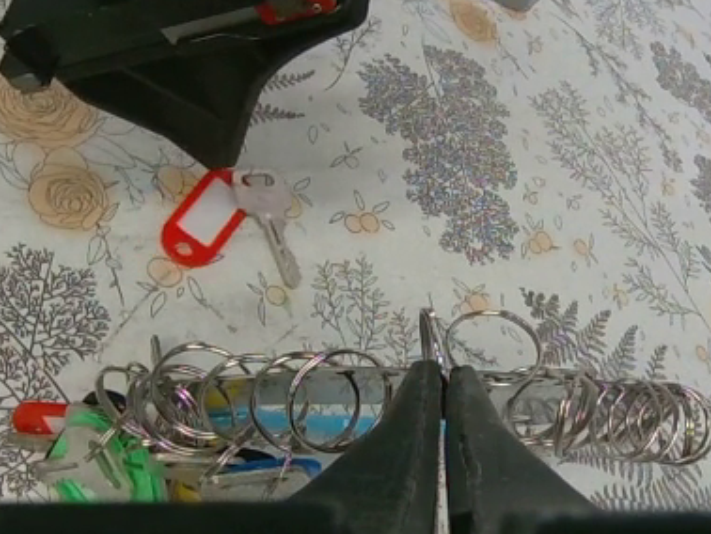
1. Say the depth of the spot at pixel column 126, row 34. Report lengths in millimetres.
196 mm
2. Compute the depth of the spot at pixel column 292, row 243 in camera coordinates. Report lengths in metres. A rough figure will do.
0.31 m
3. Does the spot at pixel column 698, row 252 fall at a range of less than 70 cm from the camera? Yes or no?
yes
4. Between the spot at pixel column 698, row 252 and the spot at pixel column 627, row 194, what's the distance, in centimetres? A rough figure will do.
6 cm
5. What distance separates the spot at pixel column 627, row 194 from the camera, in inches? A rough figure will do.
16 in
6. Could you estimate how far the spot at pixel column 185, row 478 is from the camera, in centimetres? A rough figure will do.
22 cm
